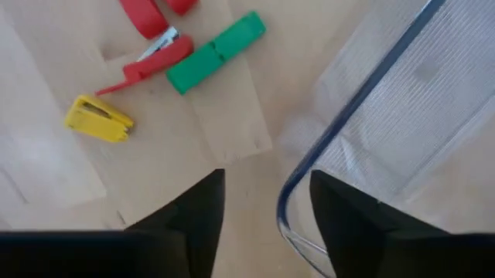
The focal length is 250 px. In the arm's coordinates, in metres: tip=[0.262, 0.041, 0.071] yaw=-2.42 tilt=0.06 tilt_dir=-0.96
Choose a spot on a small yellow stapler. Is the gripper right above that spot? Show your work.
Small yellow stapler: at (93, 118)
Spot straight below the gripper: (260, 129)
Error right in the image ≈ -0.114 m
Error up in the image ≈ 0.013 m
Image right, in the arm's axes = (cos(yaw), sin(yaw)) = (cos(-2.42), sin(-2.42)) = (-0.751, -0.661)
Image up, in the arm's axes = (-sin(yaw), cos(yaw)) = (0.661, -0.751)
Move = error right × image right + error up × image up = -0.114 × (-0.751, -0.661) + 0.013 × (0.661, -0.751) = (0.094, 0.066) m
Target = tip + move = (0.262, 0.041) + (0.094, 0.066) = (0.356, 0.107) m
Length of the move = √(0.094² + 0.066²) = 0.115 m
Lined up (within 0.02 m)? 0.115 ≥ 0.02, so no
